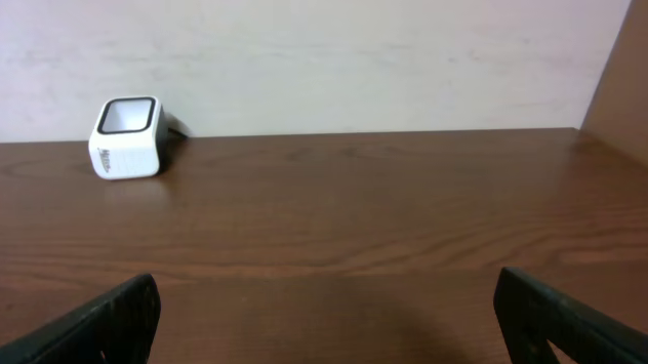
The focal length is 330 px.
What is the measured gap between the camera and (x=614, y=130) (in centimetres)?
57.2

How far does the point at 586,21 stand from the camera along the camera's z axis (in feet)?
1.789

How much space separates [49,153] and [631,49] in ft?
3.166

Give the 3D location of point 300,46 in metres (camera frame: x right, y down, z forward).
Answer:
(-0.036, -0.211, 0.518)

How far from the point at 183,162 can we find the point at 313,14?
0.299 metres

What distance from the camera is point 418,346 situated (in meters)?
0.255

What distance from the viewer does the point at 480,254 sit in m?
0.341

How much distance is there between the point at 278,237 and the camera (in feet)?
1.191

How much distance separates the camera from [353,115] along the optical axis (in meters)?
0.582

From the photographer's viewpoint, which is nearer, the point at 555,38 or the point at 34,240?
the point at 34,240

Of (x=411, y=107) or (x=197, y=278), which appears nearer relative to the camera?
(x=197, y=278)

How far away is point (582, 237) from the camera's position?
14.43 inches

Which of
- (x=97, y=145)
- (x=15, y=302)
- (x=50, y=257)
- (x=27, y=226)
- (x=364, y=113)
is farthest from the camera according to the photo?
(x=364, y=113)

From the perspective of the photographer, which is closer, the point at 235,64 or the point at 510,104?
the point at 235,64

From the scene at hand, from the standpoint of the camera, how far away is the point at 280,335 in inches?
10.34

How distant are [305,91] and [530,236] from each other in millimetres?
383

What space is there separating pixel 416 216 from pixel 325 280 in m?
0.147

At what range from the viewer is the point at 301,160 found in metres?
0.515

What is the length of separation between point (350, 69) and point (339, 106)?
0.064 metres

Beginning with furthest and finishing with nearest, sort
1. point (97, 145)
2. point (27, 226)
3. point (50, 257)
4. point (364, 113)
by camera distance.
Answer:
point (364, 113)
point (97, 145)
point (27, 226)
point (50, 257)

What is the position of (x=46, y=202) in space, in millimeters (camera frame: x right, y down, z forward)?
(-356, 26, 420)

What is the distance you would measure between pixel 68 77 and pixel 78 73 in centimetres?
1.9

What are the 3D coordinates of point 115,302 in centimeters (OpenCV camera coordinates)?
(-4.8, 2.8, 7.6)
